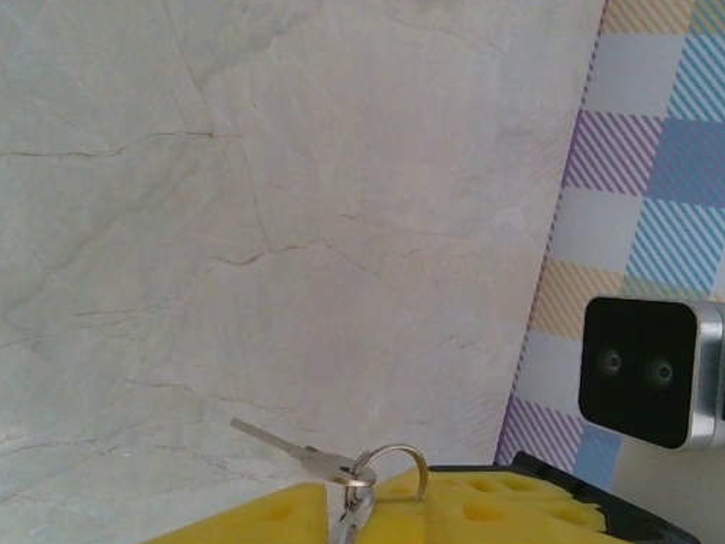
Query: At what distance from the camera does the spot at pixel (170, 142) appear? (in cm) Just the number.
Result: 18.8
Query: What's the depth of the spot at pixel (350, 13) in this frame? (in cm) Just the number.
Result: 25.1
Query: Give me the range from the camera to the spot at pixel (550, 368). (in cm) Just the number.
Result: 67.8
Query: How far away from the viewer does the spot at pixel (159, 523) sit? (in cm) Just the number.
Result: 22.1
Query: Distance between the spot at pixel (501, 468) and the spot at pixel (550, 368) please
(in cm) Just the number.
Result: 54.4
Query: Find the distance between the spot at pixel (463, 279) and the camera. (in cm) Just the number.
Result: 43.2
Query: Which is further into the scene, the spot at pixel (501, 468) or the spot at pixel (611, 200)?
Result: spot at pixel (611, 200)
